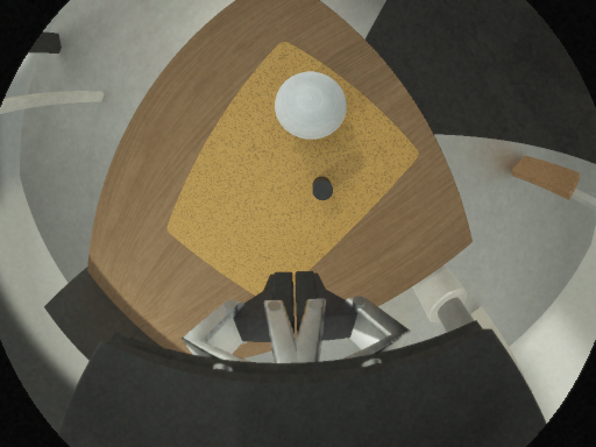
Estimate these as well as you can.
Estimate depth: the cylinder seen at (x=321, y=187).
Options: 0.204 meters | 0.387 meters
0.204 meters
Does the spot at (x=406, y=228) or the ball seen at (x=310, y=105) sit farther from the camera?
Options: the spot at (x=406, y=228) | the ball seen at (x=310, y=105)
the spot at (x=406, y=228)
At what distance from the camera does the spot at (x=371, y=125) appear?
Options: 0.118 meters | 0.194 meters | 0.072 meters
0.194 meters
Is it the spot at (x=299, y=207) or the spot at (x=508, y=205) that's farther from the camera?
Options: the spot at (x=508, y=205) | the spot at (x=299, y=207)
the spot at (x=508, y=205)
